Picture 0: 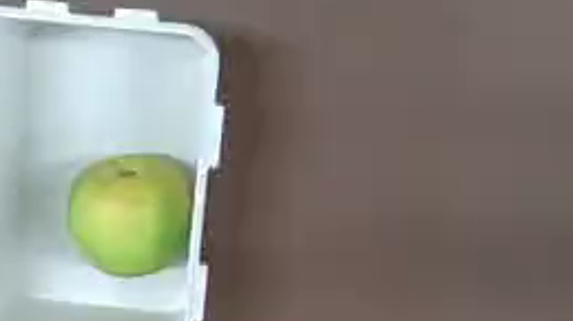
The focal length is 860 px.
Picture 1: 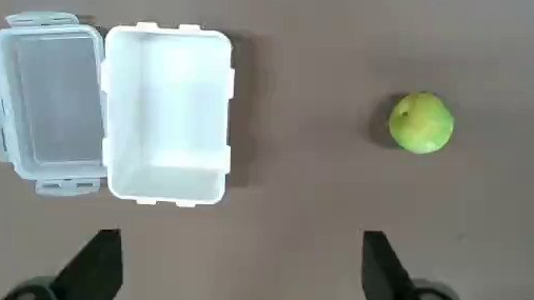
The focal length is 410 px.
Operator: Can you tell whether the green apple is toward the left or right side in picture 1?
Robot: right
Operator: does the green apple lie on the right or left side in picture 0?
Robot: left
